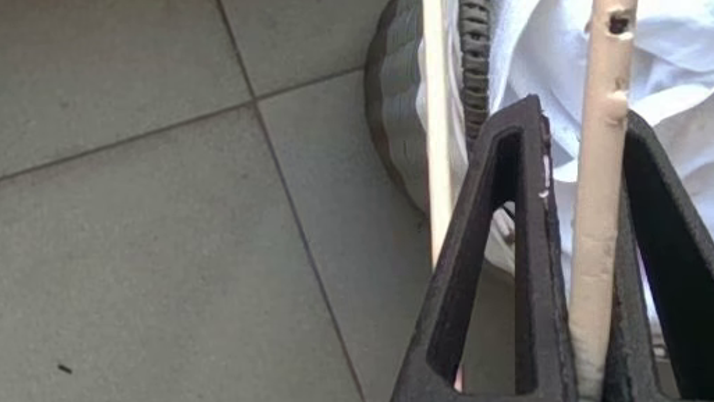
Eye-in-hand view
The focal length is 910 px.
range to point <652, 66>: 45 centimeters.
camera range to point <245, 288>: 75 centimeters.
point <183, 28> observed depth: 74 centimeters.
